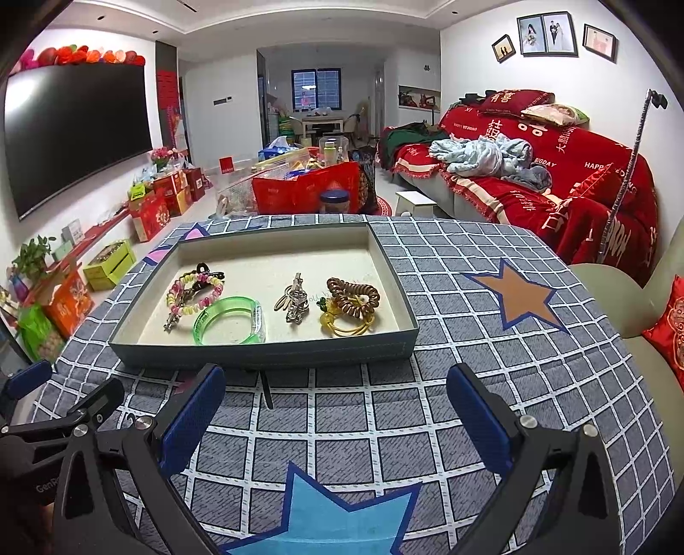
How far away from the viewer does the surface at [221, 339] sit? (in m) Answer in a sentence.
The surface at [221, 339] has a depth from the camera of 0.233 metres.
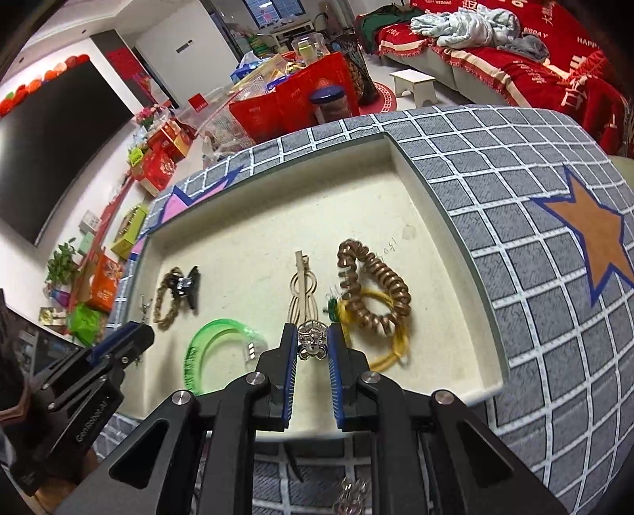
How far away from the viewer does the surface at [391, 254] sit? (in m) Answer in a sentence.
The surface at [391, 254] has a depth from the camera of 0.163 metres.
